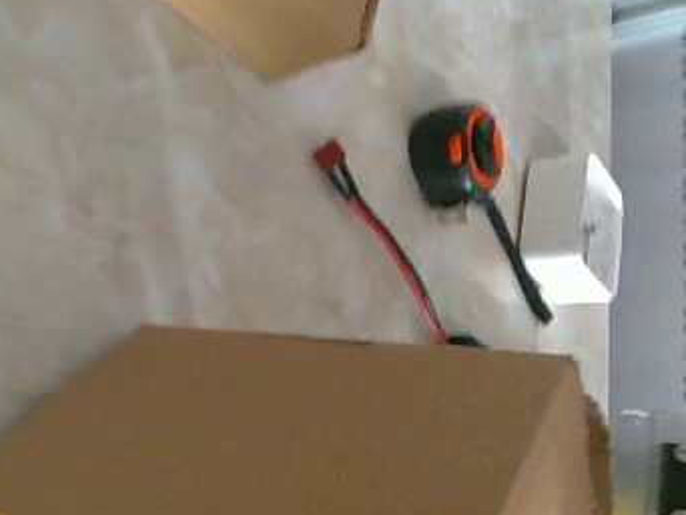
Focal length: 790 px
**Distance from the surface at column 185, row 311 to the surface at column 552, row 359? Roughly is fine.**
They're about 16 centimeters apart.

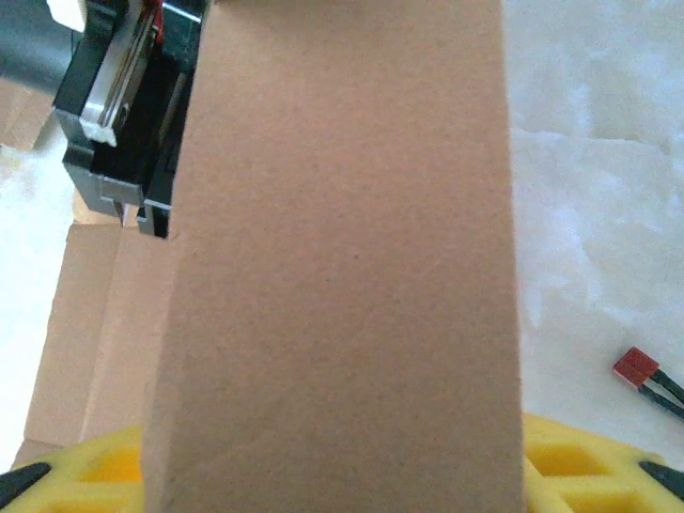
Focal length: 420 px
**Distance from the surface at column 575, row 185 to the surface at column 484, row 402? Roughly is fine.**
They're about 17 centimeters apart.

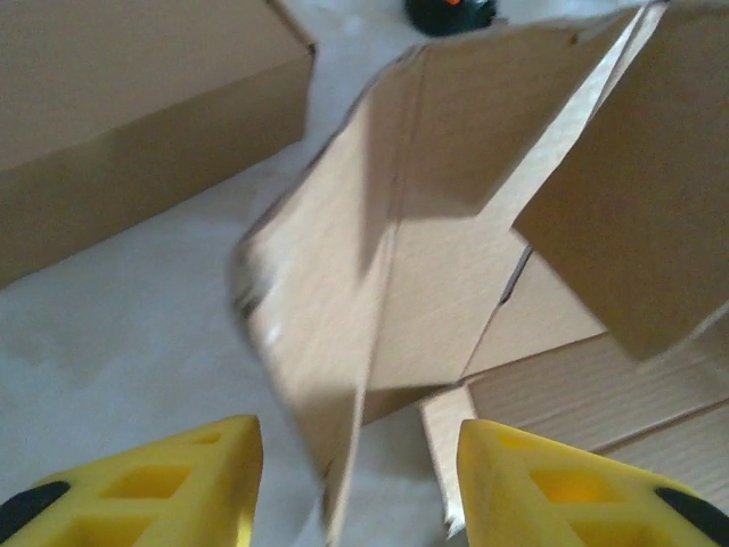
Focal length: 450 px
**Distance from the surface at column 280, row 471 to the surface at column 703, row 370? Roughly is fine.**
They're about 22 centimeters apart.

